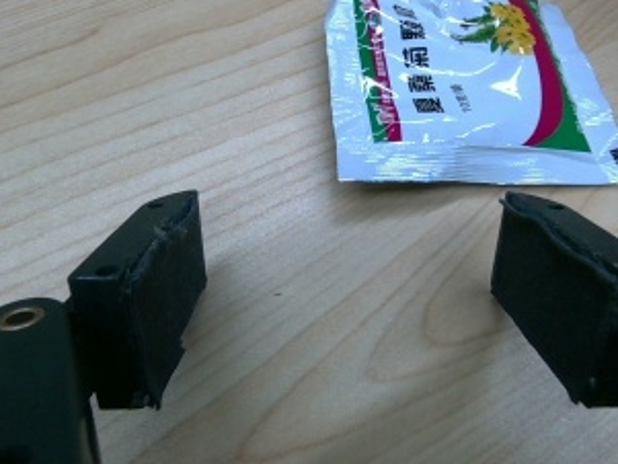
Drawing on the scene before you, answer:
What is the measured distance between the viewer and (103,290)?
0.064m

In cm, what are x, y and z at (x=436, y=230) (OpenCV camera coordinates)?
(3.2, 0.0, 11.2)

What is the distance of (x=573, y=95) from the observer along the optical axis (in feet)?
0.408

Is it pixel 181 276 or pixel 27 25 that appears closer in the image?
pixel 181 276

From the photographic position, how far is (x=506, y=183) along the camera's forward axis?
0.377ft

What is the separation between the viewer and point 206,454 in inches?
3.50

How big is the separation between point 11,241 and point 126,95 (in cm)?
5.0

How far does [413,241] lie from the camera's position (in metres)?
0.111

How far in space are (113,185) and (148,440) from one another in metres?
0.062

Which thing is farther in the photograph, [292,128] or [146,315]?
[292,128]

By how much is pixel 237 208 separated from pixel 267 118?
30mm

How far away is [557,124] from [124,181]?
11.6 centimetres

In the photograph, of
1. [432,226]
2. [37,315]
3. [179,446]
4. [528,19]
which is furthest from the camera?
[528,19]

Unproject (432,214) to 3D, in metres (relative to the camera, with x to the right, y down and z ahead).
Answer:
(0.032, -0.005, 0.114)

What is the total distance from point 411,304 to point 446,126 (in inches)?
1.84

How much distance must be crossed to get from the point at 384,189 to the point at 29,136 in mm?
96

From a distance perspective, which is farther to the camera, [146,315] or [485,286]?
[485,286]

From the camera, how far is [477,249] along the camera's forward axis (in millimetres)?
110

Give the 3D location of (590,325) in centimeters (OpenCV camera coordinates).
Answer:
(4.4, 1.4, 6.7)

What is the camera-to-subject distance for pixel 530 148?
0.380 ft

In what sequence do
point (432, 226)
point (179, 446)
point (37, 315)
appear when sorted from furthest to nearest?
point (432, 226), point (179, 446), point (37, 315)

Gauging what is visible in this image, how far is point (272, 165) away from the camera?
11.9 cm

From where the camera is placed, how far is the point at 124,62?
0.438ft
